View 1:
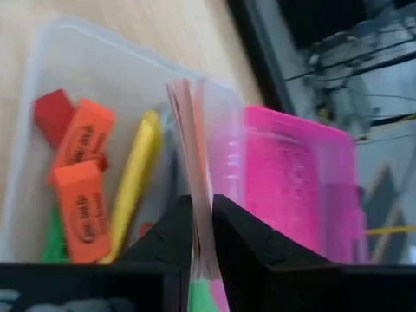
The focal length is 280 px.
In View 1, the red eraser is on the left.
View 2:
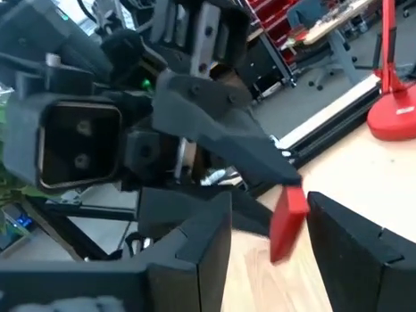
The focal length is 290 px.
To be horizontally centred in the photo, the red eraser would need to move left.
